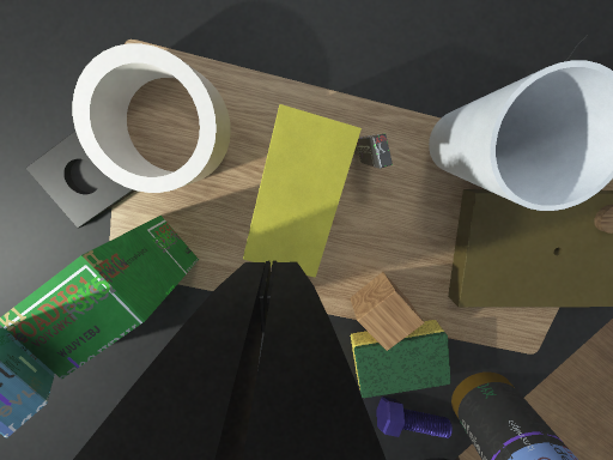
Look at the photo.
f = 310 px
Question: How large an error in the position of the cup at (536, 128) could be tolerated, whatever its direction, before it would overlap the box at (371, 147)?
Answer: Approx. 45 millimetres.

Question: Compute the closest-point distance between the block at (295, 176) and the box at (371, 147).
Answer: Approx. 8 millimetres.

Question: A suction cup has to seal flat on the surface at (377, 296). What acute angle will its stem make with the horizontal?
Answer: Approx. 1°.

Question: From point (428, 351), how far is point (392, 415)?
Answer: Approx. 81 millimetres.

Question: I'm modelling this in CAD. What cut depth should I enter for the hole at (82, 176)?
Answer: Approx. 8 millimetres.

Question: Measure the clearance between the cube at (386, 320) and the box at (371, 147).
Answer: Approx. 107 millimetres.

